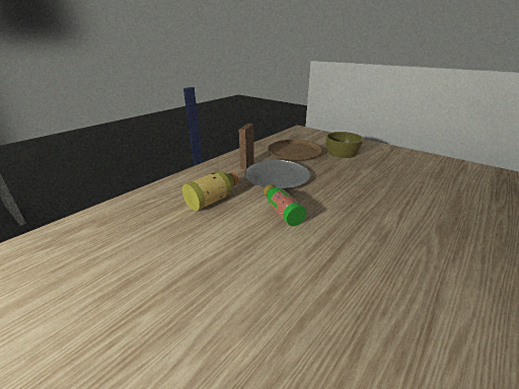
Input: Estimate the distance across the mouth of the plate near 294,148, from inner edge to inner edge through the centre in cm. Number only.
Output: 16.0
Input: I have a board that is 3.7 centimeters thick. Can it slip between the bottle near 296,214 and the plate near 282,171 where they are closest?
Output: no
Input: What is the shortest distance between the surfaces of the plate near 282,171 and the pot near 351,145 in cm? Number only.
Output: 13.1
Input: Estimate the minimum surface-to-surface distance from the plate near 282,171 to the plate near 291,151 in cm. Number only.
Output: 1.6
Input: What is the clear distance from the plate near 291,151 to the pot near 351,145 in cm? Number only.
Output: 1.4
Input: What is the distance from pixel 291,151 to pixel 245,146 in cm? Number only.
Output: 19.2
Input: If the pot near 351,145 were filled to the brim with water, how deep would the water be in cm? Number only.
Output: 4.6
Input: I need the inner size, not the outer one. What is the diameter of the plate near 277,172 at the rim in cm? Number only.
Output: 16.0
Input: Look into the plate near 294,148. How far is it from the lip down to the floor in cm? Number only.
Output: 1.0
